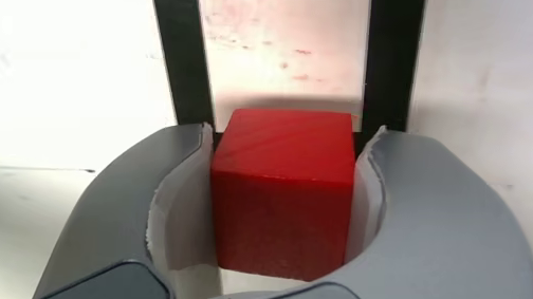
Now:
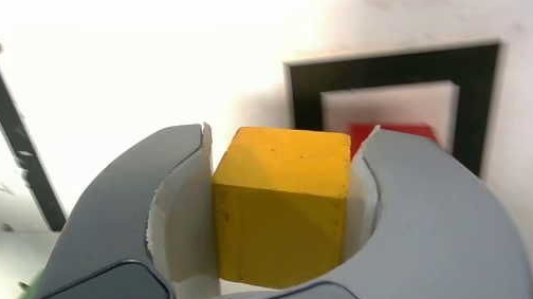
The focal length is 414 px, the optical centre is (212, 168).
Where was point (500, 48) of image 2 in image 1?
out of view
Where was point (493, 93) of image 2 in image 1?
out of view
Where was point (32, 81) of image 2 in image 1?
out of view
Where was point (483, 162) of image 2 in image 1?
[416, 70]
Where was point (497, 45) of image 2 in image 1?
out of view
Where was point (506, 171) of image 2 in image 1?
[445, 85]
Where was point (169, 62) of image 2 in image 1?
out of view
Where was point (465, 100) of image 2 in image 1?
out of view
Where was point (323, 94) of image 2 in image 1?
out of view
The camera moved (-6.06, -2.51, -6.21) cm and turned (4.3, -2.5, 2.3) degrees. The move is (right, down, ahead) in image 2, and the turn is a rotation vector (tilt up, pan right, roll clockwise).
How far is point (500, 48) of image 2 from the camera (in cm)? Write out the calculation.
Same point in image 1: out of view, so can't triangulate
Depth by eye: about 18.5 cm
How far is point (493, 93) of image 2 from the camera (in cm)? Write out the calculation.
Same point in image 1: out of view, so can't triangulate
Depth by eye: about 19.6 cm
